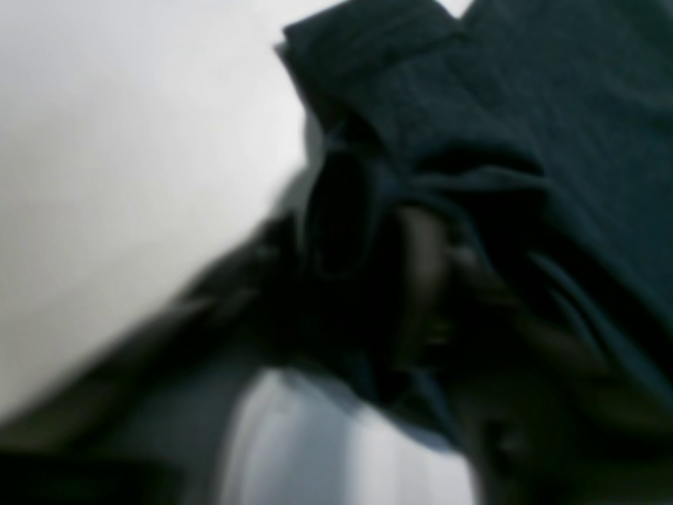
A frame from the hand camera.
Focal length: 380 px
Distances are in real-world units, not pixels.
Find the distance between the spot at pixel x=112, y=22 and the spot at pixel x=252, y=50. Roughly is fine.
4 cm.
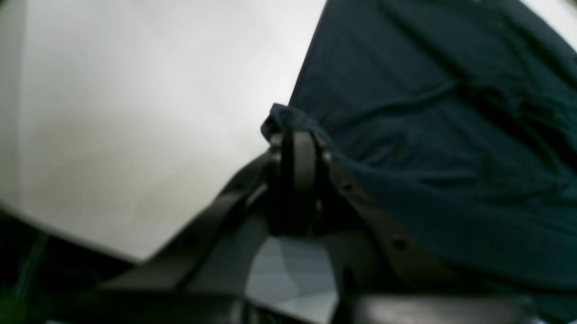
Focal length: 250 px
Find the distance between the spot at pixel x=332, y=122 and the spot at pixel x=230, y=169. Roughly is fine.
10 cm.
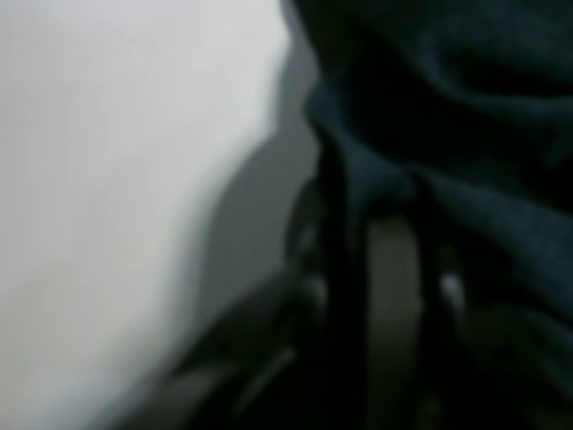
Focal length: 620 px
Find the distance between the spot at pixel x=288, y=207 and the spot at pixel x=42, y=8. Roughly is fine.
6 cm.
